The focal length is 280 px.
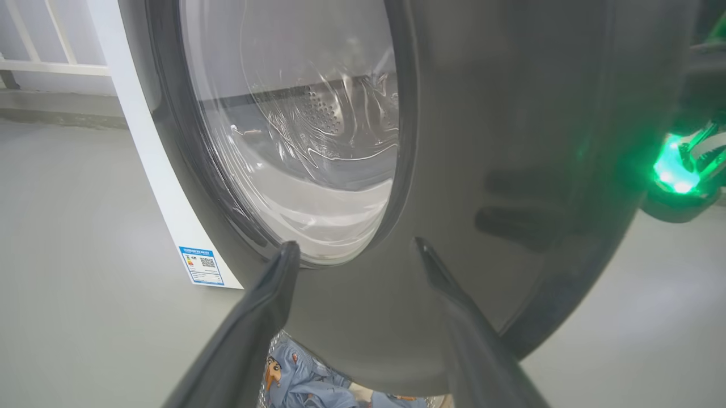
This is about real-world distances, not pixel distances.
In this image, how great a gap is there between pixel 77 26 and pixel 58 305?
39.86 inches

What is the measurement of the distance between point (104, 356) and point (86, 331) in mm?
72

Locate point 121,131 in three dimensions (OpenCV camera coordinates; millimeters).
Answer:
(-994, -275, 1122)

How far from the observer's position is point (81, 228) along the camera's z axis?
2.220ft

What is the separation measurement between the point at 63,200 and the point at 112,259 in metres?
0.34

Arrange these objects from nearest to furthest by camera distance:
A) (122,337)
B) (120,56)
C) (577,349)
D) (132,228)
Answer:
(120,56) → (122,337) → (577,349) → (132,228)

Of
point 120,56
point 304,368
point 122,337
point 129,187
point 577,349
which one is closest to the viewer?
point 120,56

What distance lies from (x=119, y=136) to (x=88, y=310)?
87.2cm

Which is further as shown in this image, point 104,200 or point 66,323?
point 104,200

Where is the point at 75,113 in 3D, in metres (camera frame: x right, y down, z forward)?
(-1.138, -0.337, 1.056)

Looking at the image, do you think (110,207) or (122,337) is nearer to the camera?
(122,337)

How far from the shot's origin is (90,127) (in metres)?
1.10

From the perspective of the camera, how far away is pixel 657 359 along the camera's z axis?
1.764 ft

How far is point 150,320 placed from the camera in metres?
0.51

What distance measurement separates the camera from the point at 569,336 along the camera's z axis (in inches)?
22.35

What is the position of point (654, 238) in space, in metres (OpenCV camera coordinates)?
(0.962, 0.135, 0.887)

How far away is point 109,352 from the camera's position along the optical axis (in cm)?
45.5

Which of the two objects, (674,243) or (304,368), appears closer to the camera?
(304,368)

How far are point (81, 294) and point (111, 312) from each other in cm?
8.8

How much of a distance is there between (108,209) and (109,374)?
496 mm

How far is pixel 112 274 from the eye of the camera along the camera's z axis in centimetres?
58.0

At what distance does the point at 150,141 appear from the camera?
1.256 feet

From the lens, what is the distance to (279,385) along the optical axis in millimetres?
381
